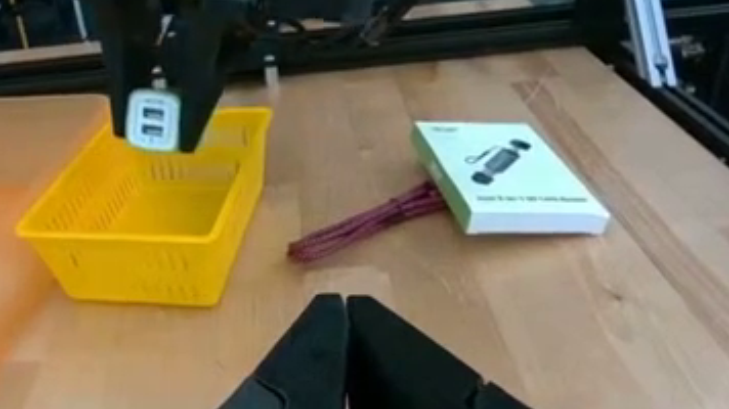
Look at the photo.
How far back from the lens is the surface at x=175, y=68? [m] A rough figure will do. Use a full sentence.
The estimated depth of the surface at x=175, y=68 from the camera is 0.32 meters.
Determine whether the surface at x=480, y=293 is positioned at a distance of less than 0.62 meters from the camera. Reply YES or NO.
YES
